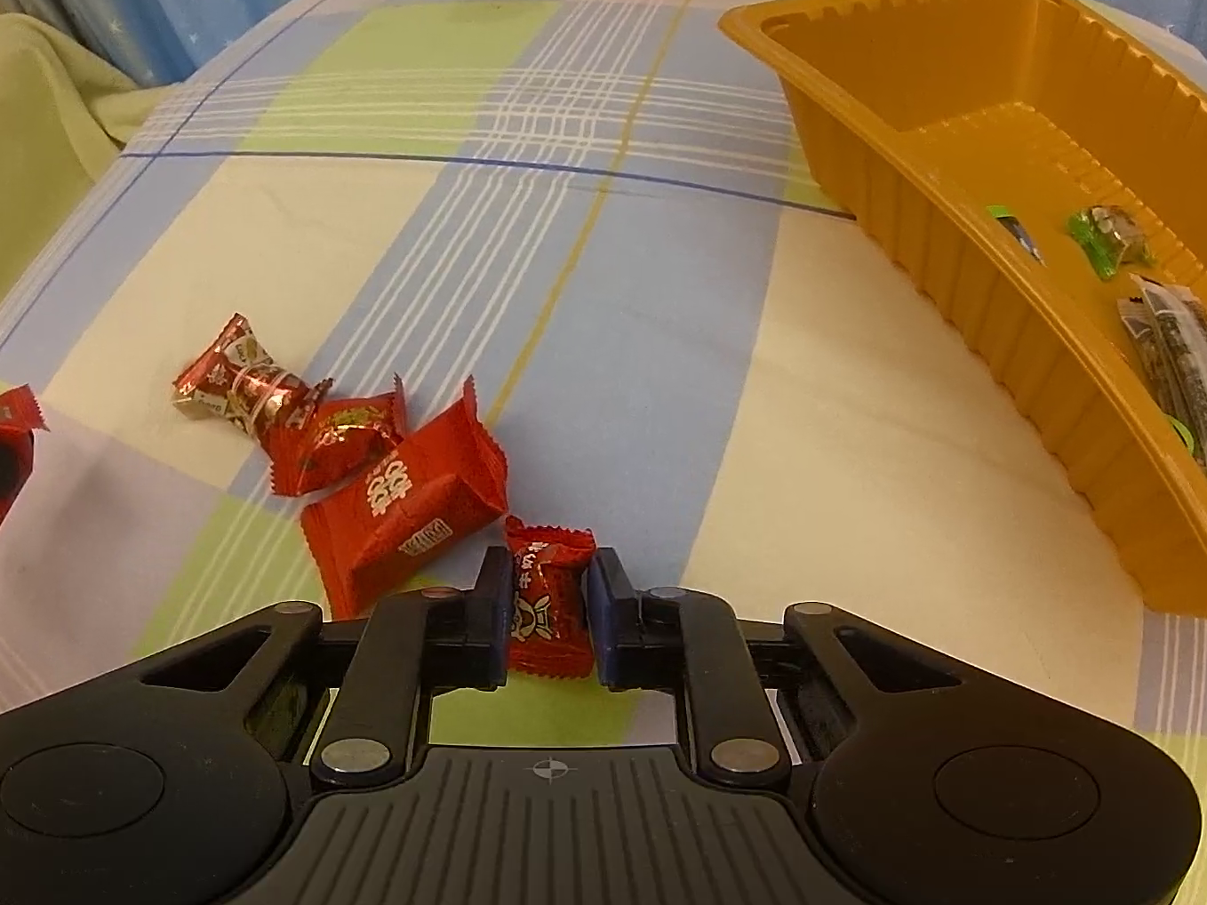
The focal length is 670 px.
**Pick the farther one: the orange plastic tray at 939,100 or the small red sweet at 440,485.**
The orange plastic tray.

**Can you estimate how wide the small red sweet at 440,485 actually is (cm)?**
Approx. 2.9 cm.

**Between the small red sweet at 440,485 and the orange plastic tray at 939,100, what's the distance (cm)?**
Approx. 27.1 cm.

